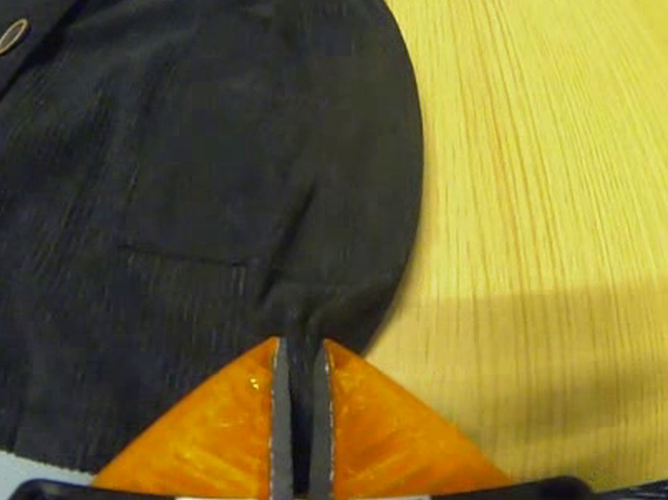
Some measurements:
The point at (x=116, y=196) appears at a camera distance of 0.17 m.
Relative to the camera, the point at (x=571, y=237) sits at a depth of 0.18 m.
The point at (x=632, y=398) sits 0.15 m from the camera.
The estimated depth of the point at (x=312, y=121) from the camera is 0.19 m.
